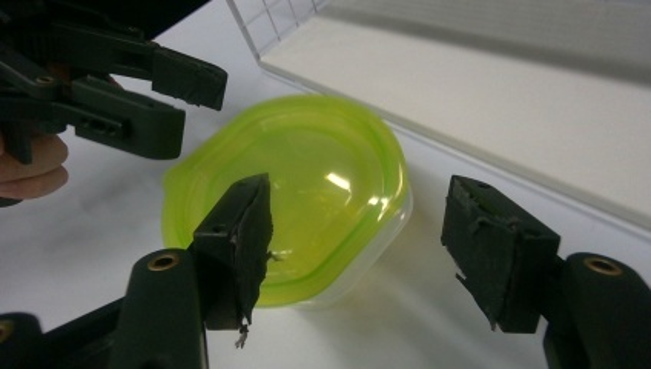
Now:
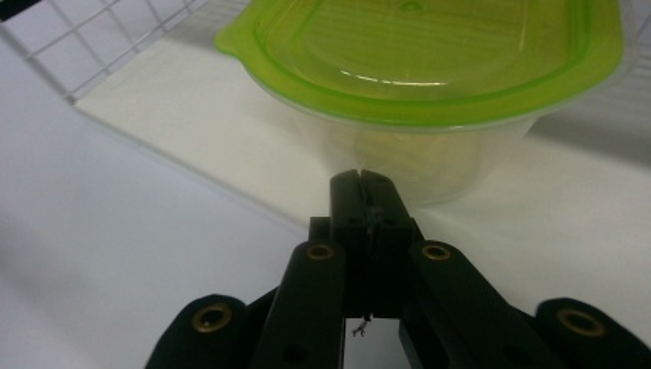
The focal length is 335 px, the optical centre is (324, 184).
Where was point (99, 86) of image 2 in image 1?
[274, 48]
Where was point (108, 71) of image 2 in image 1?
[279, 38]
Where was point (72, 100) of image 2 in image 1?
[258, 56]
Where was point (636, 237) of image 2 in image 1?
out of view
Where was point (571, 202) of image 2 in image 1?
[617, 118]
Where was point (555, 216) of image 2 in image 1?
[601, 126]
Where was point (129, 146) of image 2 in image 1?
[293, 87]
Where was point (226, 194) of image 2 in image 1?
hidden
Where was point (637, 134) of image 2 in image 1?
out of view
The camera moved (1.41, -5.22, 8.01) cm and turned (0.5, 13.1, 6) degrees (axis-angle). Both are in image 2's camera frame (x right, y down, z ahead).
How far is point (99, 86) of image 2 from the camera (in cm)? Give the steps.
Same point in image 1: (274, 48)
Lens distortion: small
Without the rotation = (274, 48) rotated by (-0.5, -13.1, -6) degrees = (177, 53)
Shift in x = 177 − 99 = 78 px
Pixels from centre = 177 − 324 = -147 px
Depth = (focal length × move right − pixels from centre × move ahead) ÷ shift = (335 × 1.41 − (-147) × 8.01) ÷ 78 = (472.35 − (-1177.47)) ÷ 78 = 1649.82 ÷ 78 = 21.2 cm
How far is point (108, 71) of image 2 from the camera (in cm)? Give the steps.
Same point in image 1: (279, 38)
Lens distortion: small
Without the rotation = (279, 38) rotated by (-0.5, -13.1, -6) degrees = (181, 42)
Shift in x = 181 − 108 = 73 px
Pixels from centre = 181 − 324 = -143 px
Depth = (focal length × move right − pixels from centre × move ahead) ÷ shift = (335 × 1.41 − (-143) × 8.01) ÷ 73 = (472.35 − (-1145.43)) ÷ 73 = 1617.78 ÷ 73 = 22.2 cm
